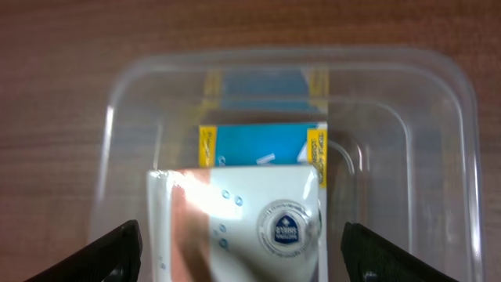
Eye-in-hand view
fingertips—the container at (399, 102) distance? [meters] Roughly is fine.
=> ~0.15 meters.
